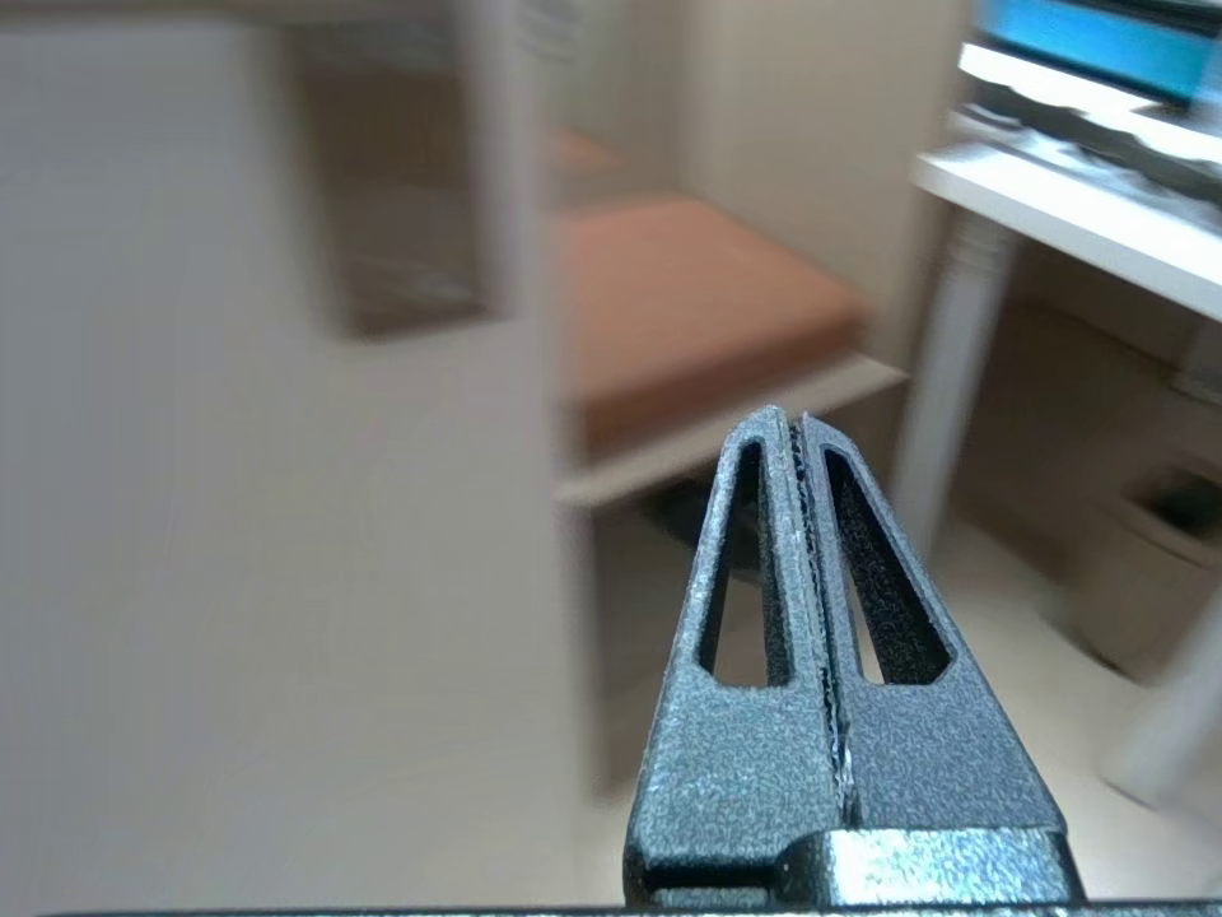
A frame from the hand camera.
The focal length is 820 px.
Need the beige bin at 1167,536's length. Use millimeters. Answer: 336 millimetres.
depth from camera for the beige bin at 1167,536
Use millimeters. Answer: 1138 millimetres.
